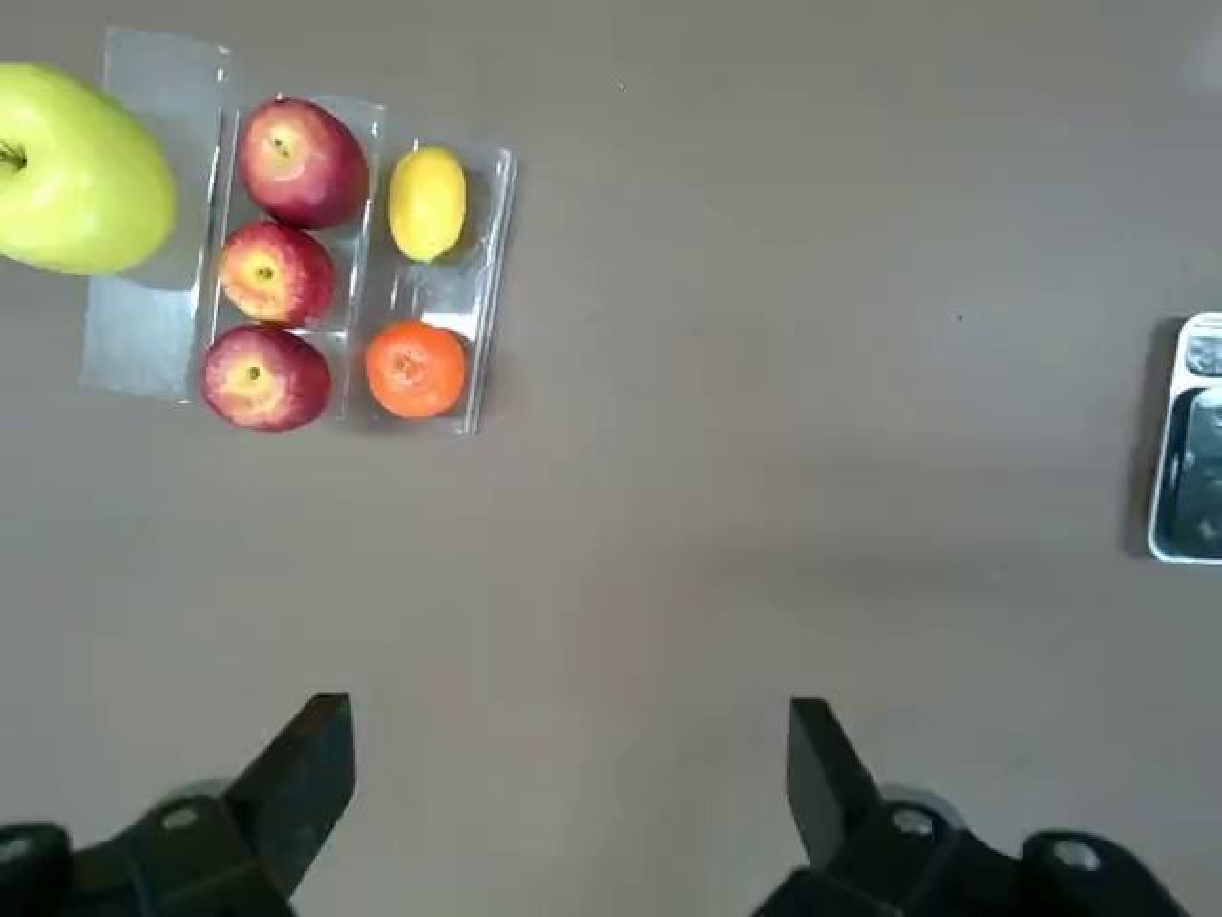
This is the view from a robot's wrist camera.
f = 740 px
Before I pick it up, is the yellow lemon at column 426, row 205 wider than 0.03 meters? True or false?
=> True
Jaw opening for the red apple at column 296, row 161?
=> 0.081 meters
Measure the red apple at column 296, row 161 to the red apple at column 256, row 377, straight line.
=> 0.143 meters
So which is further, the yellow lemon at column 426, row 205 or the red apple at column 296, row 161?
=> The yellow lemon
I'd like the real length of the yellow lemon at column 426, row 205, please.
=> 0.081 meters
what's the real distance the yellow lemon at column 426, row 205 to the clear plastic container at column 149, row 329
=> 0.208 meters
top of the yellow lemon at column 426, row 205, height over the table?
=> 0.079 meters
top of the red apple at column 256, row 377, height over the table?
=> 0.151 meters
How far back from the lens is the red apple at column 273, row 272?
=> 0.489 meters
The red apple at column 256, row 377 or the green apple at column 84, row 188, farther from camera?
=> The red apple
